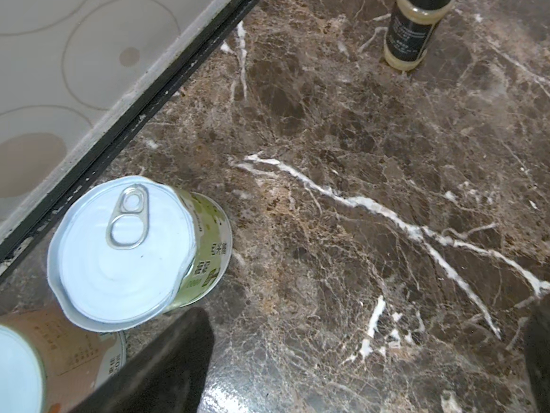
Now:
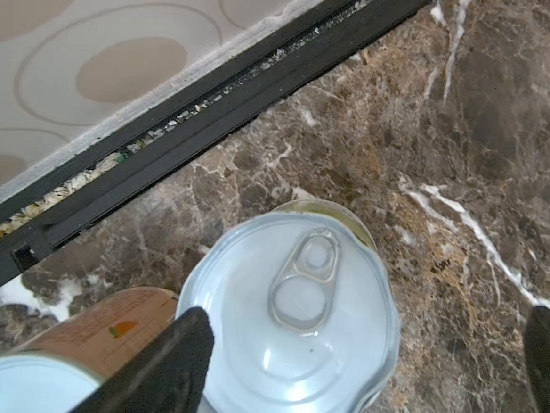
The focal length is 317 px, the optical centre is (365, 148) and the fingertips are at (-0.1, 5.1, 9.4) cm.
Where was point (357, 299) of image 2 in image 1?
[164, 216]
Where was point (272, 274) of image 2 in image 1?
[107, 221]
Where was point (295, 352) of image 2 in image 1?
[132, 261]
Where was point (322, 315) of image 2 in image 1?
[143, 234]
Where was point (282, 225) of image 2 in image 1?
[107, 191]
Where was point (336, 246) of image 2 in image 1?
[144, 191]
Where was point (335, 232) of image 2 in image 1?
[142, 184]
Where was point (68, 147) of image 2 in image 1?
out of view
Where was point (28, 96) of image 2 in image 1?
out of view
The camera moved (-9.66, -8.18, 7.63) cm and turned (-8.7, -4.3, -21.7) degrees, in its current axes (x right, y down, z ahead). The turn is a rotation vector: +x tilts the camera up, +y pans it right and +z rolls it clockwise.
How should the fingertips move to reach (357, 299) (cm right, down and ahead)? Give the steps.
Same point in image 1: (164, 216)
Lens distortion: small
Corrected for the turn = (164, 216) rotated by (8.7, 4.3, 21.7) degrees = (195, 96)
Shift in y = 96 - 299 = -203 px
Pixels from centre = 96 - 148 = -52 px
Depth = (focal length · move down - pixels from centre · move ahead) / shift = (317 · (-8.18) - (-52) · 7.63) / (-203) = (-2593.06 - (-396.76)) / (-203) = -2196.3 / (-203) = 10.8 cm
Right of the camera ≈ -0.3 cm
Down from the camera ≈ 4.8 cm
Offset = (right, down, depth) - fingertips = (-0.3, 4.8, 10.8) - (-0.1, 5.1, 9.4) = (-0.2, -0.3, 1.4) cm
Between the fingers? maybe
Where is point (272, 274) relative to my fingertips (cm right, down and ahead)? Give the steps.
Same point in image 1: (107, 221)
Lens distortion: small
Corrected for the turn = (107, 221) rotated by (8.7, 4.3, 21.7) degrees = (145, 80)
Shift in y = 80 - 274 = -194 px
Pixels from centre = 80 - 148 = -68 px
Depth = (focal length · move down - pixels from centre · move ahead) / shift = (317 · (-8.18) - (-68) · 7.63) / (-194) = (-2593.06 - (-518.84)) / (-194) = -2074.22 / (-194) = 10.7 cm
Right of the camera ≈ -3.1 cm
Down from the camera ≈ 4.0 cm
Offset = (right, down, depth) - fingertips = (-3.1, 4.0, 10.7) - (-0.1, 5.1, 9.4) = (-3.0, -1.1, 1.3) cm
Between the fingers? no
